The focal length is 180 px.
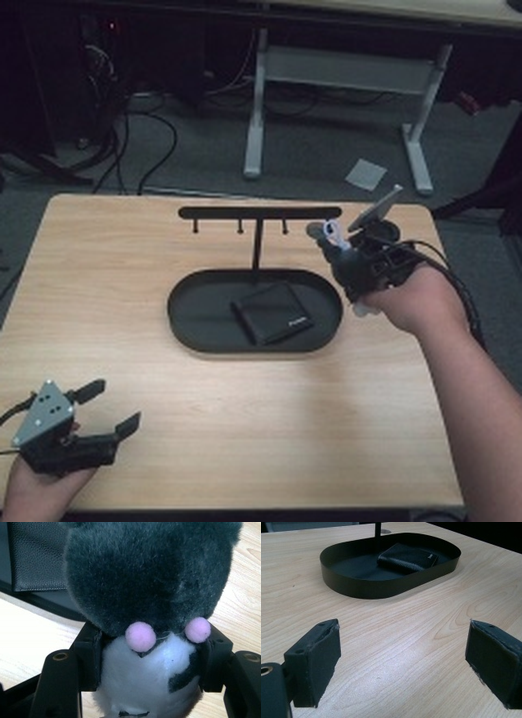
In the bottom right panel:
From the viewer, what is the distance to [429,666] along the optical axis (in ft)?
0.58

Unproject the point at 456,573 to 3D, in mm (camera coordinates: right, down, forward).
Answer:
(128, -91, 353)

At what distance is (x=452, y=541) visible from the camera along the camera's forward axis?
52.0 centimetres

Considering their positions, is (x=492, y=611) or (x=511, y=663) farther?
(x=492, y=611)

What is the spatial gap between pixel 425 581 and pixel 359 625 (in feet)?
0.50

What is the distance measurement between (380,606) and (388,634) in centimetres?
5.4

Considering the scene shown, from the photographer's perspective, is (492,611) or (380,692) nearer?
(380,692)

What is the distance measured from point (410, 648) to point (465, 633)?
0.08 meters

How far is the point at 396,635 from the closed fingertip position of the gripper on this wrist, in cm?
9.2

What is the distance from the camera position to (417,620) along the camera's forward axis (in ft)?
0.76

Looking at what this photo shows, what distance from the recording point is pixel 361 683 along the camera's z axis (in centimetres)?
15.6

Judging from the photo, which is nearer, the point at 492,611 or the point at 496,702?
the point at 496,702

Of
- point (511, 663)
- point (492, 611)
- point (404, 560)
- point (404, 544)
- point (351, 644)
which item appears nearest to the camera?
point (511, 663)

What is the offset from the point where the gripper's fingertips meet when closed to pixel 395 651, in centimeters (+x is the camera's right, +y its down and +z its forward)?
(-0.3, 2.6, 7.4)

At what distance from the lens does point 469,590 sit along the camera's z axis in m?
0.31

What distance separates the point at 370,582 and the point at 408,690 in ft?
0.47

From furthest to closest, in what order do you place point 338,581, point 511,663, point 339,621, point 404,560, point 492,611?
1. point 404,560
2. point 492,611
3. point 338,581
4. point 339,621
5. point 511,663

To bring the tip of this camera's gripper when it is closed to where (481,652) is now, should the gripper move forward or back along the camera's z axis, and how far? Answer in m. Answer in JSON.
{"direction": "back", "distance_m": 0.029}

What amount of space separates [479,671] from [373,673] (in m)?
0.10

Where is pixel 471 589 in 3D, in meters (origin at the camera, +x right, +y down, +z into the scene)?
(0.140, -0.053, 0.311)

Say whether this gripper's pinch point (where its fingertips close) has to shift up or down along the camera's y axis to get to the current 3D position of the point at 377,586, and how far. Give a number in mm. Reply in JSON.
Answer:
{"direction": "up", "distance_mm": 54}

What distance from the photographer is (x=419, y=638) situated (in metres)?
0.21

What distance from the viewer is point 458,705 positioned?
152 millimetres

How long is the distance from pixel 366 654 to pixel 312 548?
0.995ft

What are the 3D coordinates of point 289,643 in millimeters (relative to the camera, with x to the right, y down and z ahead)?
(-105, 24, 179)

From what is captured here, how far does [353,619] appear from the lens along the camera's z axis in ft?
0.71

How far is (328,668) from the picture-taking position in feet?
0.27
